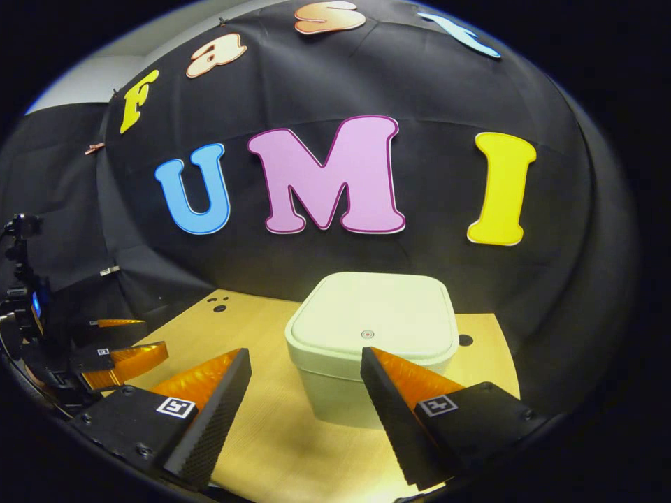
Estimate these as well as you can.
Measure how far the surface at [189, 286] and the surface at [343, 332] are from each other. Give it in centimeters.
86.6

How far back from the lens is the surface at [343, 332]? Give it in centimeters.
22.9

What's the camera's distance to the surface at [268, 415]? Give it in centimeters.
31.4

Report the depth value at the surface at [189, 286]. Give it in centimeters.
81.1

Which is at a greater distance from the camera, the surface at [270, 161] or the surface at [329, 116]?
surface at [270, 161]

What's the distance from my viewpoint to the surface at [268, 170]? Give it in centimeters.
49.2

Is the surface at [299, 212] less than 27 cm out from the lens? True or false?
False

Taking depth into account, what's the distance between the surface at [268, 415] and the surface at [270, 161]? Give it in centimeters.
63.7

